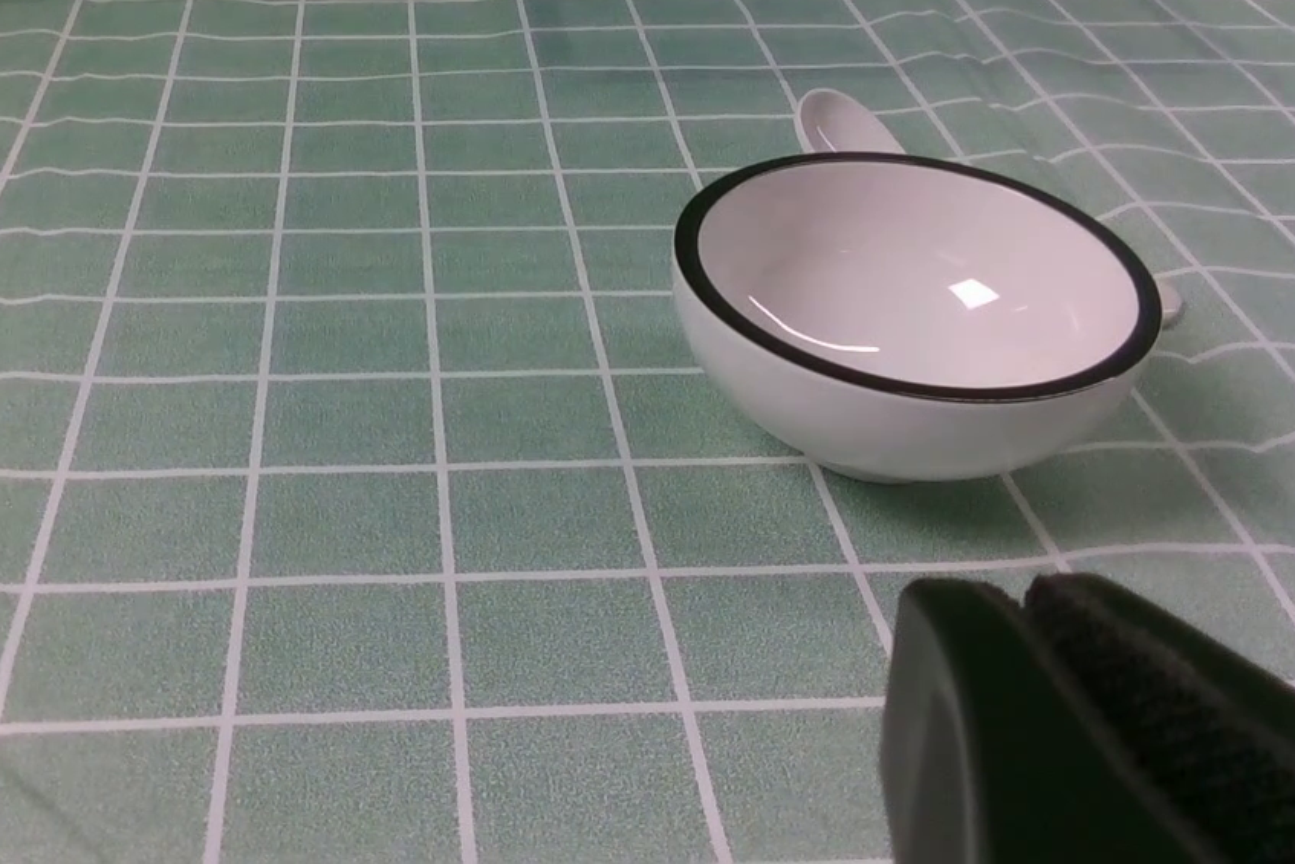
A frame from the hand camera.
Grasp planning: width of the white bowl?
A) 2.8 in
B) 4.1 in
B)
